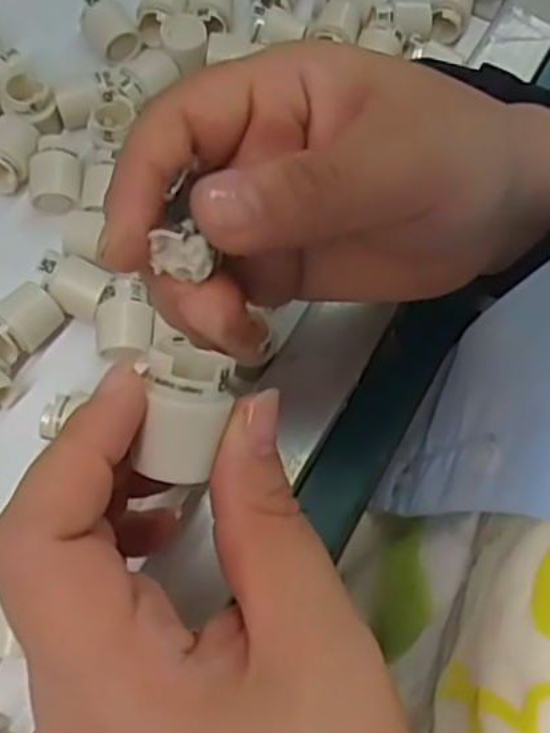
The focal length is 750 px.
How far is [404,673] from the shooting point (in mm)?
228

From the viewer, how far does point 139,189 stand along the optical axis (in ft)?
0.520

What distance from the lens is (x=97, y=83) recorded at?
306 millimetres

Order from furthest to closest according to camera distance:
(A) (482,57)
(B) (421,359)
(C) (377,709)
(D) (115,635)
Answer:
(A) (482,57) → (B) (421,359) → (C) (377,709) → (D) (115,635)

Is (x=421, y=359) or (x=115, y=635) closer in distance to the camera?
(x=115, y=635)

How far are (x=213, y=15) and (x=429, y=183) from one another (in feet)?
0.657

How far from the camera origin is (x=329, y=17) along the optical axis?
0.333m

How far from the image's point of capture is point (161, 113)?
167 millimetres

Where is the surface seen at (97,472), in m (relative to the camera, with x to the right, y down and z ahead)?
(-0.033, 0.020, 0.142)

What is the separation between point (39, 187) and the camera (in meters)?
0.289

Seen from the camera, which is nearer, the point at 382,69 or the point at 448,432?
the point at 382,69

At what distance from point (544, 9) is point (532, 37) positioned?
0.018 m

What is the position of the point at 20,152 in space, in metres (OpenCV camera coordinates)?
(-0.101, -0.085, 0.294)

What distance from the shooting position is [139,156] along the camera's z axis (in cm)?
16.1

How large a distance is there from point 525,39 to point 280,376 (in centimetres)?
20.3

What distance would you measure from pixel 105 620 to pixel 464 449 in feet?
0.398

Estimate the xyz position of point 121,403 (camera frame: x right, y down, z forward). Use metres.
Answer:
(-0.030, 0.007, 0.149)

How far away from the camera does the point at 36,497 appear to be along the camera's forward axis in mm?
136

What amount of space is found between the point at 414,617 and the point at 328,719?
10.0 centimetres

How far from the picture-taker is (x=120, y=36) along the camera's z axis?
0.323m

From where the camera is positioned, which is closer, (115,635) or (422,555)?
(115,635)

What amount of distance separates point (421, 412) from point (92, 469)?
0.174m

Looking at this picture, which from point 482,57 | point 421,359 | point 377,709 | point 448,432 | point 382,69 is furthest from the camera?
point 482,57
